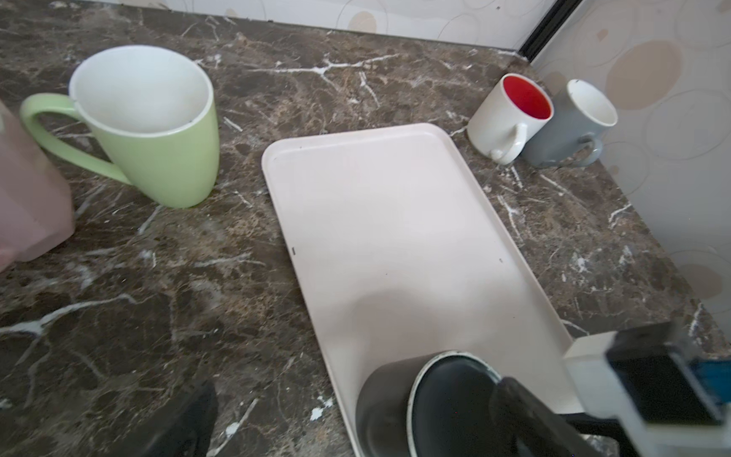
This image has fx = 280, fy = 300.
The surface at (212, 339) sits 22.5 centimetres from the camera.
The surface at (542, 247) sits 39.9 centimetres from the camera.
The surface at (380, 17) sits 52.6 centimetres from the camera.
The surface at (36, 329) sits 19.3 centimetres from the camera.
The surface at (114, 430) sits 18.4 centimetres from the camera.
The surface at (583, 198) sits 48.2 centimetres from the camera.
